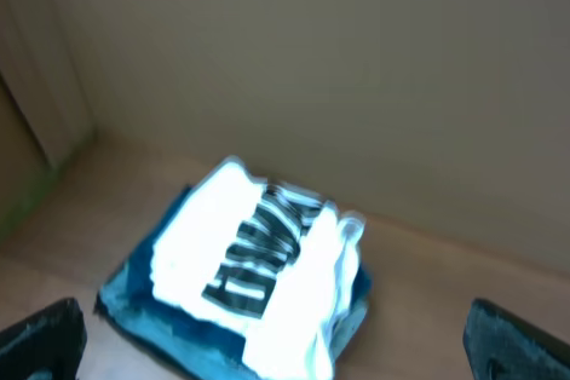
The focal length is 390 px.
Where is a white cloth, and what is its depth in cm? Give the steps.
Location: (303, 292)
Opposite edges: (164, 230), (345, 315)
Size in the image = sqrt((345 - 164)^2 + (315 - 230)^2) = 200 px
Real size ≈ 23.2 cm
Depth = focal length * real size / size in the image = 390 * 23.2 / 200 = 45.2 cm
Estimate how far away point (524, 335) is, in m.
0.073
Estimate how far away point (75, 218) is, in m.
0.620
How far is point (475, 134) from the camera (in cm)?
47.4
